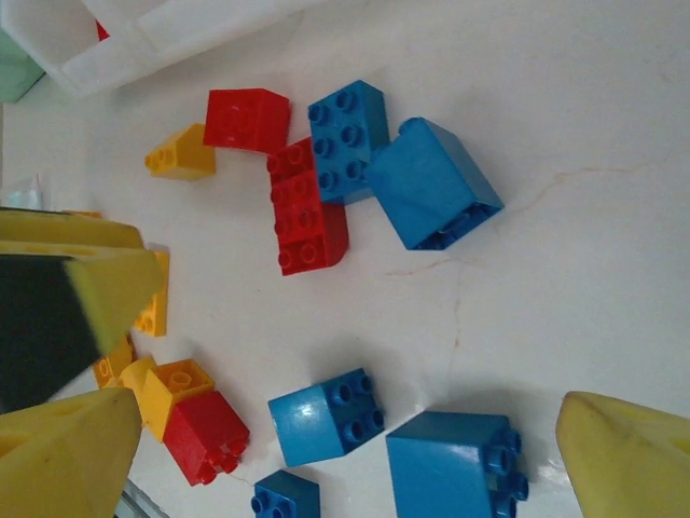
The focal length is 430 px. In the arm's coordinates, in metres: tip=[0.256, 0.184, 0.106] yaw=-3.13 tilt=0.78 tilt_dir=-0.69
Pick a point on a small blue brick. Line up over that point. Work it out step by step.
Small blue brick: pixel (323, 416)
Where the gripper would land: (490, 343)
Error right in the image ≈ -0.062 m
Error up in the image ≈ -0.033 m
Image right, in the arm's axes = (cos(yaw), sin(yaw)) = (cos(-3.13), sin(-3.13)) = (-1.000, -0.012)
Image up, in the arm's axes = (-sin(yaw), cos(yaw)) = (0.012, -1.000)
Move = error right × image right + error up × image up = -0.062 × (-1.000, -0.012) + (-0.033) × (0.012, -1.000) = (0.062, 0.034) m
Target = tip + move = (0.256, 0.184) + (0.062, 0.034) = (0.318, 0.218) m
Length of the move = √(0.062² + 0.034²) = 0.071 m
Lined up before the move (within 0.02 m)? 0.071 ≥ 0.02, so no
